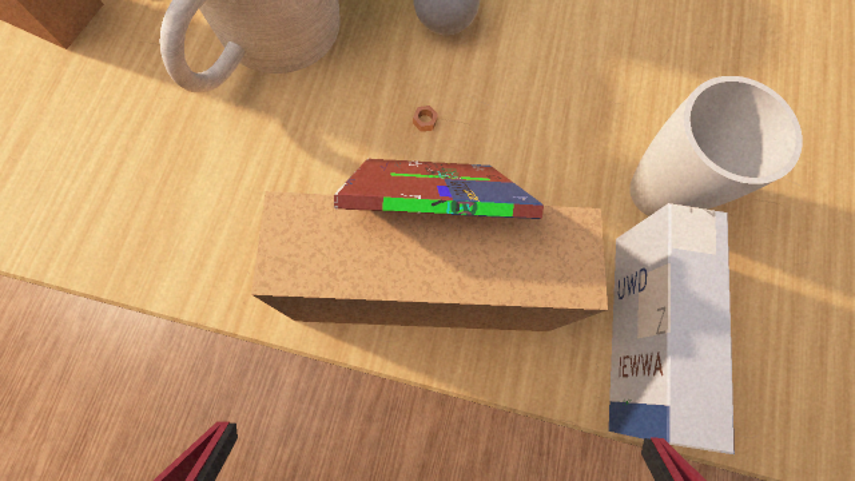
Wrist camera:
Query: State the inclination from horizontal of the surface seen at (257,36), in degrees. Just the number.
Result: 86
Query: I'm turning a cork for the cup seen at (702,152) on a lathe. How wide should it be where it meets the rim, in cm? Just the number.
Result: 4.7
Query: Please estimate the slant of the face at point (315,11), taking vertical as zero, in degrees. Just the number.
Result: 4
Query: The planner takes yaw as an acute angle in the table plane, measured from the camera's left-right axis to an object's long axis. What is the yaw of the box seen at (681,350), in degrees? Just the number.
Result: 81
